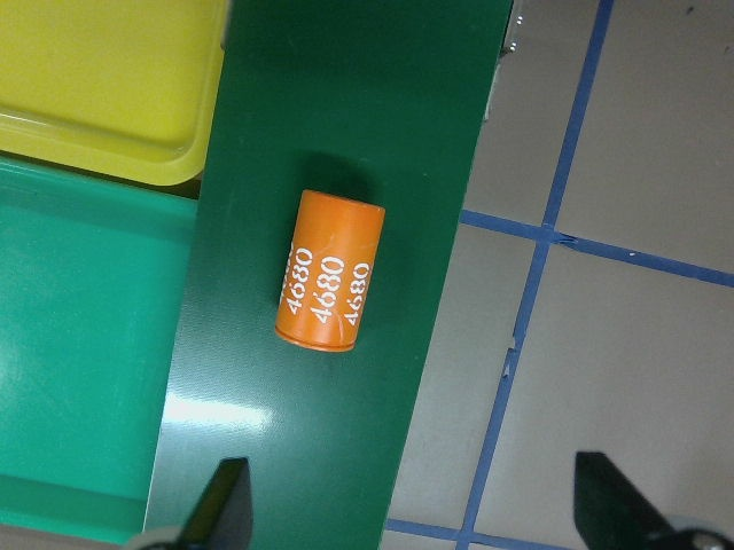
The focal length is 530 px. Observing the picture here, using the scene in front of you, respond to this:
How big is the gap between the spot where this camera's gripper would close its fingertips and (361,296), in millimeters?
135

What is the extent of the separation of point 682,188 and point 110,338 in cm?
43.0

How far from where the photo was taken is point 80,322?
0.377 meters

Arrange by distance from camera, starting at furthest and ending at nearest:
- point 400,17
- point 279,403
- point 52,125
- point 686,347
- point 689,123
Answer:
point 686,347
point 689,123
point 52,125
point 279,403
point 400,17

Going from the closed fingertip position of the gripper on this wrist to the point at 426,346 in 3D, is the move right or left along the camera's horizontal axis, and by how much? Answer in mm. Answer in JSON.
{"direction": "right", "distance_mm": 22}

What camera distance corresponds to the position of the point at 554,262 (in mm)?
395

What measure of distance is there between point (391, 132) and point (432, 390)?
0.200 m

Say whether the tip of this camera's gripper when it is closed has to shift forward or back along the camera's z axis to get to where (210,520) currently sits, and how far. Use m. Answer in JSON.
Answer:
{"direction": "back", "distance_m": 0.046}

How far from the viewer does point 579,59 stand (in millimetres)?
373

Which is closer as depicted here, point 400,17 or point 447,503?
point 400,17

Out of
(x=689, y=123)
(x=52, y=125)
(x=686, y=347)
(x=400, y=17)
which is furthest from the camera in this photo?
(x=686, y=347)

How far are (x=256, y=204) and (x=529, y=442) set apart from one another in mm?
279

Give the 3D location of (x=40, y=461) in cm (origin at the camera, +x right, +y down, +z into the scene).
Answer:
(-24.2, 13.7, 39.1)

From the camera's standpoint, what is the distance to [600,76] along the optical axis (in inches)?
14.80

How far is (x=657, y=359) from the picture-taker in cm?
41.3

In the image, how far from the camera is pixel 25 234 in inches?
14.37

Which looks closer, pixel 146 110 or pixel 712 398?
pixel 146 110

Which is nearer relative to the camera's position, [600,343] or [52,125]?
[52,125]

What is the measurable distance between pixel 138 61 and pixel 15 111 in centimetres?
8.8

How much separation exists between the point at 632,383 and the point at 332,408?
24.4cm

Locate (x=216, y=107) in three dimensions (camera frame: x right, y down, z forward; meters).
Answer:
(-0.085, -0.093, 0.295)

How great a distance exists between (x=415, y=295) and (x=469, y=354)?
0.109 m

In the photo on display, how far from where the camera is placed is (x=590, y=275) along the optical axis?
398mm

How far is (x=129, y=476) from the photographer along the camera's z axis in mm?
397

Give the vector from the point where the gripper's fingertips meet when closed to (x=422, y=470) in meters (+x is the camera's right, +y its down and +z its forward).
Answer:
(0.030, 0.094, 0.254)

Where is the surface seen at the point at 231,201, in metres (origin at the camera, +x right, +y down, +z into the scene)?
(-0.079, -0.042, 0.304)

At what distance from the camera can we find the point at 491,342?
0.402 m
